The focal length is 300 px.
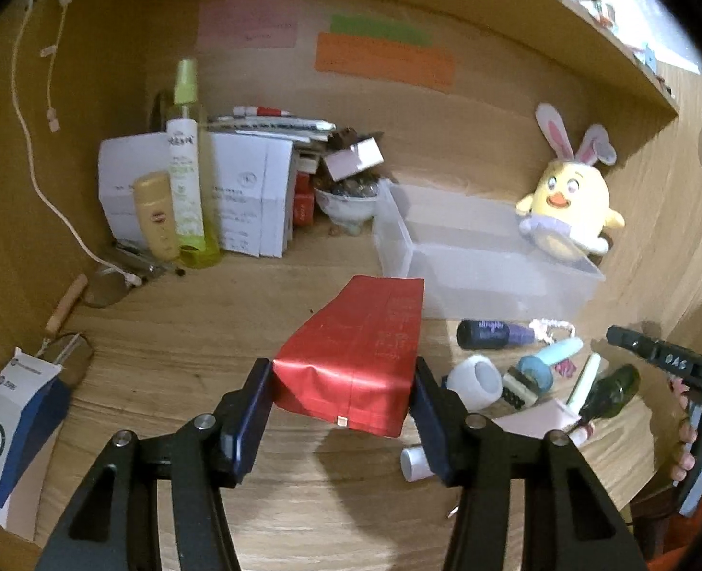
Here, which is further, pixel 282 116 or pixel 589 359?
pixel 282 116

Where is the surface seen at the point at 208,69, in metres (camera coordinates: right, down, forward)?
(-0.200, -0.311, 0.300)

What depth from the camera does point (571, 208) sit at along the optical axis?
1.184 ft

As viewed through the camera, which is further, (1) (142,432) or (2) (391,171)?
(2) (391,171)

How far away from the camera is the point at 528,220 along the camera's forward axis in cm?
37.6

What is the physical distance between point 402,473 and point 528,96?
564 millimetres

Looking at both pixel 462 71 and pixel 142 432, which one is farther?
pixel 462 71

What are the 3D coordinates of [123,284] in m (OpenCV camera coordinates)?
(-0.243, -0.002, 0.247)

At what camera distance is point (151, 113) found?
0.295 metres

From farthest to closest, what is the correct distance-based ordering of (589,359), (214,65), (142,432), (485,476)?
1. (214,65)
2. (589,359)
3. (142,432)
4. (485,476)

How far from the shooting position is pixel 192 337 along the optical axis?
0.217 meters

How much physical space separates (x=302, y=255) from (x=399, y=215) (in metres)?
0.128

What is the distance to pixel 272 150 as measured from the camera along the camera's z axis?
25.3cm

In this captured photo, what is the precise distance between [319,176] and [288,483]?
340 millimetres

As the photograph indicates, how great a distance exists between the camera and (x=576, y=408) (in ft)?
0.633

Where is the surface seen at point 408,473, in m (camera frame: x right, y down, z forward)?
(0.034, 0.107, 0.142)

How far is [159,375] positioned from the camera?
0.181 metres

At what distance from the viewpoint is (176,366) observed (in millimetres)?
192

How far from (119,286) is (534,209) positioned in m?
0.622

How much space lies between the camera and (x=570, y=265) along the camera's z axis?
12.09 inches

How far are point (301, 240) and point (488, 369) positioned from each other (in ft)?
0.859

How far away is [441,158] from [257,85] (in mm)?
307

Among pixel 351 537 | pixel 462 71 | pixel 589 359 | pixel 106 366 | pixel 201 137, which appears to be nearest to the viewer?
pixel 351 537
